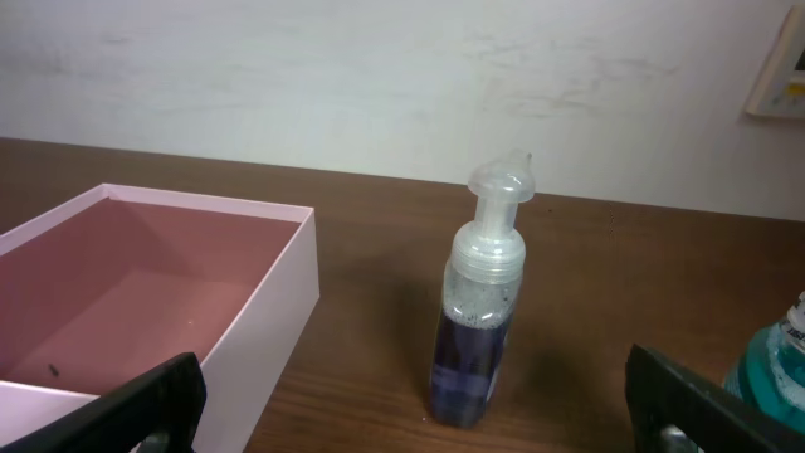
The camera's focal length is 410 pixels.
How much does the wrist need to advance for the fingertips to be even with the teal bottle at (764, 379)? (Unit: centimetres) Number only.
4.7

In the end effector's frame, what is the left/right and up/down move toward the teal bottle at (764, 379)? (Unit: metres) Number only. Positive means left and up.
[-0.141, -0.048]

